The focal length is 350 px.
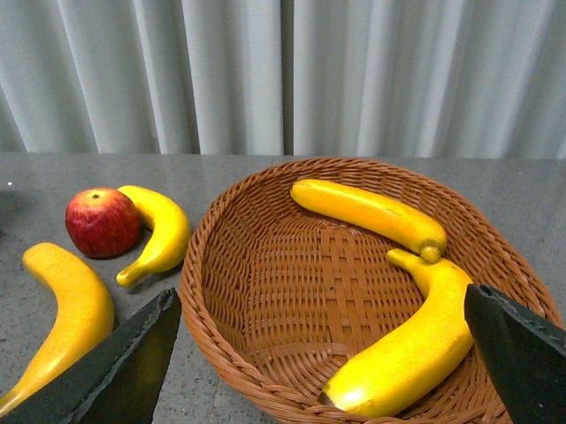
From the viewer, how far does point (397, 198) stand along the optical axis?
41.0 centimetres

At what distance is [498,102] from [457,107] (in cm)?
6.3

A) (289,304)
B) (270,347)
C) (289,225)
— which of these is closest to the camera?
(270,347)

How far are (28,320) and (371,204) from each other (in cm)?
33.7

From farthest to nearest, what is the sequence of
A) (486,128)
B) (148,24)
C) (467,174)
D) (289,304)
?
1. (486,128)
2. (467,174)
3. (148,24)
4. (289,304)

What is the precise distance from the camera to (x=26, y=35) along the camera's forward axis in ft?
1.819

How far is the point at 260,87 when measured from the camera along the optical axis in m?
0.586

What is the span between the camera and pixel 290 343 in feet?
0.881

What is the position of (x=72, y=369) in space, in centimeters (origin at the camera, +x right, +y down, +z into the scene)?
(-4.2, 3.0, 6.9)

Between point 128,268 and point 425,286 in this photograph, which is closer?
point 425,286

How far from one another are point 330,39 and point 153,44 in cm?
27.8

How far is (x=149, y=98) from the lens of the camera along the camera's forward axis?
2.056 ft

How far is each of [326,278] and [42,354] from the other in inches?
8.90

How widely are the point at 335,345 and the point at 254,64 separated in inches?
18.37

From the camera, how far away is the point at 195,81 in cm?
58.3

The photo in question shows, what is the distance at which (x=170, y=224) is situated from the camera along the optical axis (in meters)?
0.359

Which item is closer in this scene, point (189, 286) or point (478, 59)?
point (189, 286)

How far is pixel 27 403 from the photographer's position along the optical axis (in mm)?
61

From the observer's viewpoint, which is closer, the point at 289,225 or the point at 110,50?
the point at 289,225

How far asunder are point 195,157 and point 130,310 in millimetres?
367

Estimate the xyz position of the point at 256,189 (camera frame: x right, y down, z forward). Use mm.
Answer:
(-29, -30, 392)

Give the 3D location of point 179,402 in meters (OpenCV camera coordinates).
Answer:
(-0.071, 0.127, 0.238)

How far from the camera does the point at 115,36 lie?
0.559 m
